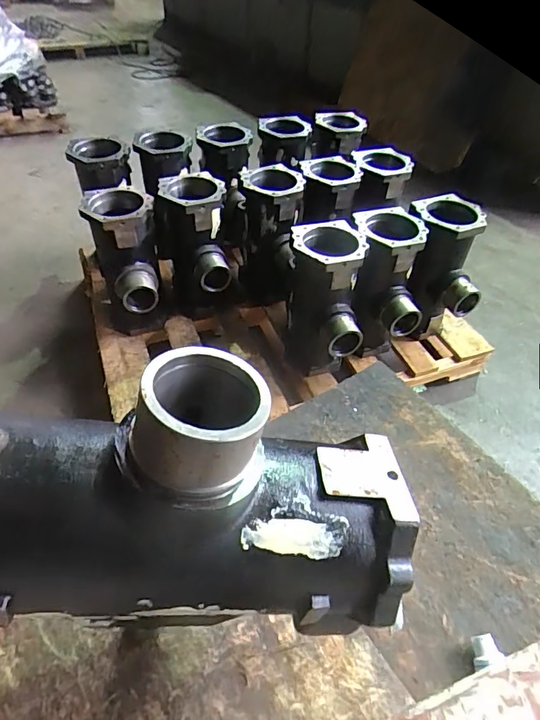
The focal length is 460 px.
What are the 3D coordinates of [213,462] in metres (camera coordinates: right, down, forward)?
(-0.039, 0.072, 0.319)

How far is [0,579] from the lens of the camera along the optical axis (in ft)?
1.12

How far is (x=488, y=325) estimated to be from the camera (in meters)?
1.77

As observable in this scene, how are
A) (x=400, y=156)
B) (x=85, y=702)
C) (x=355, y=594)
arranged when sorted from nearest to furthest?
(x=355, y=594), (x=85, y=702), (x=400, y=156)

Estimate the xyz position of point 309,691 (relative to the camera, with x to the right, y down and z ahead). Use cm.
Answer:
(4.7, 40.0, 55.1)

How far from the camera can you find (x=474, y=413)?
1.43m

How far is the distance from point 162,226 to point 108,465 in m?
1.12

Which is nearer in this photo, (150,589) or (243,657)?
(150,589)

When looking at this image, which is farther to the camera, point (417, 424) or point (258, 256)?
point (258, 256)

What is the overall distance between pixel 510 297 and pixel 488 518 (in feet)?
4.09

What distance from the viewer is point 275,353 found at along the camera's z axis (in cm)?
164.2

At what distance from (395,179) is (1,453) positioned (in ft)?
4.03

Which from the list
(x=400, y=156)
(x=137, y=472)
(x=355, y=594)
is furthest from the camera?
(x=400, y=156)

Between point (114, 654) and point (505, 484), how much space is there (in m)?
0.62

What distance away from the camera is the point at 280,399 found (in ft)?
4.22

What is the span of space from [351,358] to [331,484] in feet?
3.27

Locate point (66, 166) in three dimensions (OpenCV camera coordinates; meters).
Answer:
(-1.014, -0.963, 2.269)

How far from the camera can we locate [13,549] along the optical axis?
0.34m

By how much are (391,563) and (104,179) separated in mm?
1386

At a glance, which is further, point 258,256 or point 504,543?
point 258,256

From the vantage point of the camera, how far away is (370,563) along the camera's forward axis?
40.6cm

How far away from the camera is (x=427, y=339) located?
4.758 feet

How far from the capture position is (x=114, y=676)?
555mm
